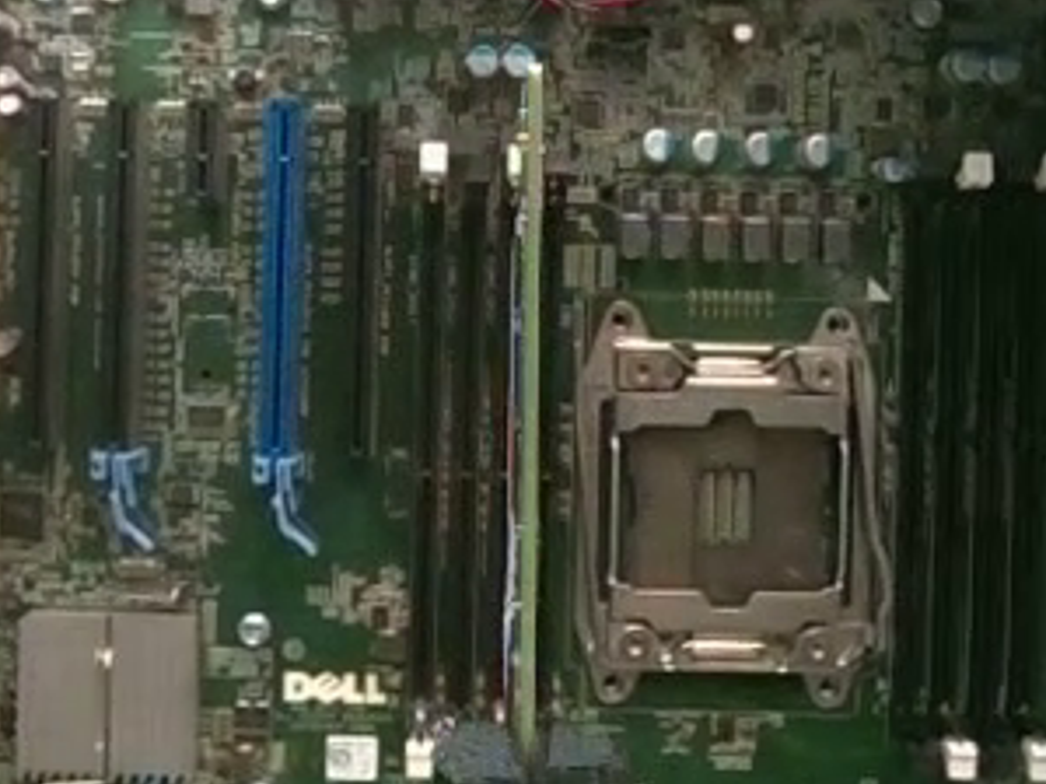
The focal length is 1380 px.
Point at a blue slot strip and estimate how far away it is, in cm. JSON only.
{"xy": [285, 271], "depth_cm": 35.0}
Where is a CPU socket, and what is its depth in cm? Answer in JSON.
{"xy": [725, 467], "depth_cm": 35.4}
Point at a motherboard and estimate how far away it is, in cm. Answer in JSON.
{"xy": [425, 344], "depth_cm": 35.6}
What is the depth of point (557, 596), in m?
0.356
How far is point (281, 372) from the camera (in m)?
0.348
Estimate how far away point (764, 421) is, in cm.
35.0
